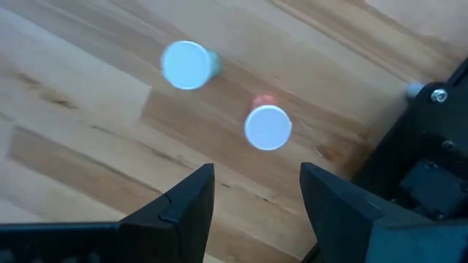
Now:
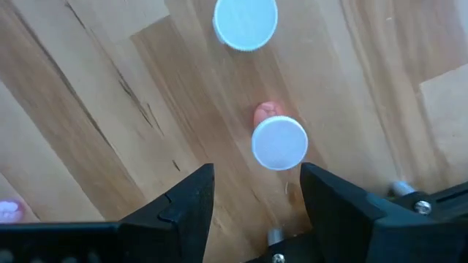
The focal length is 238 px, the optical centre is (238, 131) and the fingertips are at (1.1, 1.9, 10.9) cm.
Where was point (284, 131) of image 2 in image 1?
[265, 117]
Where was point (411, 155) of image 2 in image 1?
[404, 59]
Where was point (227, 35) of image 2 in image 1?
[184, 84]
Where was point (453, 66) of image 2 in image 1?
out of view
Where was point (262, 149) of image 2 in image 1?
[259, 138]
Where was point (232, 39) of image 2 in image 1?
[190, 84]
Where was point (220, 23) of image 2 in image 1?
[175, 81]
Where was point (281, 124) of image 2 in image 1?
[262, 114]
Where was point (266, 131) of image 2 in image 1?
[253, 123]
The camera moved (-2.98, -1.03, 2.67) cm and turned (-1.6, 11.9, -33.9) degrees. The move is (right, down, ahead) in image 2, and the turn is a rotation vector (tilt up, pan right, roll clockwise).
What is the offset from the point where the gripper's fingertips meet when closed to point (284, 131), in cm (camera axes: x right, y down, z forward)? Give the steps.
In image 1: (265, 117)
Lens distortion: small
Without the rotation = (265, 117) rotated by (1.6, -11.9, 33.9) degrees = (223, 114)
Shift in x = 223 − 284 = -61 px
Pixels from centre = 223 − 238 = -15 px
Depth = (focal length × move right − pixels from centre × move ahead) / shift = (238 × (-2.98) − (-15) × 2.67) / (-61) = (-709.24 − (-40.05)) / (-61) = -669.19 / (-61) = 11.0 cm
Right of the camera = (x − centre x) × depth / focal length = (284 − 238) × 11.0 / 238 = 2.1 cm
Down from the camera = (y − centre y) × depth / focal length = (131 − 131) × 11.0 / 238 = 0.0 cm
From the fingertips = (right, down, depth) − fingertips = (2.1, 0.0, 11.0) − (1.1, 1.9, 10.9) = (1.0, -1.9, 0.1) cm
If I closed now, would that point be between the fingertips? maybe
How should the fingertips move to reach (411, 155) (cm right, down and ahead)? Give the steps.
In image 1: (404, 59)
Lens distortion: small
Without the rotation = (404, 59) rotated by (1.6, -11.9, 33.9) degrees = (353, 141)
Shift in x = 353 − 411 = -58 px
Pixels from centre = 353 − 238 = 115 px
Depth = (focal length × move right − pixels from centre × move ahead) / shift = (238 × (-2.98) − 115 × 2.67) / (-58) = (-709.24 − 307.05) / (-58) = -1016.29 / (-58) = 17.5 cm
Right of the camera = (x − centre x) × depth / focal length = (411 − 238) × 17.5 / 238 = 12.7 cm
Down from the camera = (y − centre y) × depth / focal length = (155 − 131) × 17.5 / 238 = 1.8 cm
From the fingertips = (right, down, depth) − fingertips = (12.7, 1.8, 17.5) − (1.1, 1.9, 10.9) = (11.6, -0.1, 6.6) cm
If I closed now, would that point be between the fingertips? no
